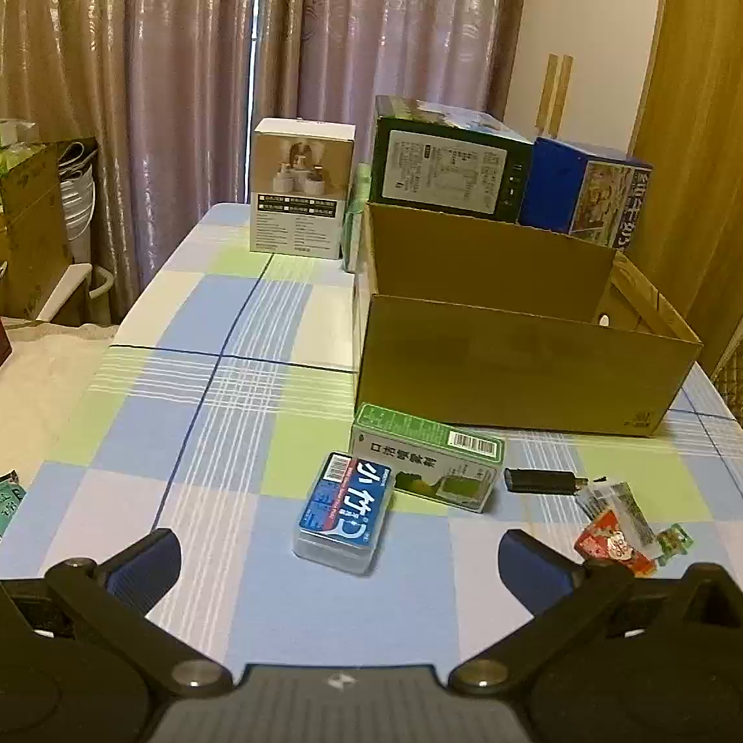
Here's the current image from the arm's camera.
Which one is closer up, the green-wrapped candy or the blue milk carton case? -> the green-wrapped candy
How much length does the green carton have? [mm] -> approximately 114 millimetres
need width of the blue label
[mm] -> approximately 50 millimetres
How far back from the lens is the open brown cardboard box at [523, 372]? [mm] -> approximately 403 millimetres
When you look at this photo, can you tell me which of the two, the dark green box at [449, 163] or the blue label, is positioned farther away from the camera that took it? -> the dark green box
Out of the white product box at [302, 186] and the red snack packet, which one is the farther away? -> the white product box
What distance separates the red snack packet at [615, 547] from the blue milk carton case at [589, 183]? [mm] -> approximately 509 millimetres
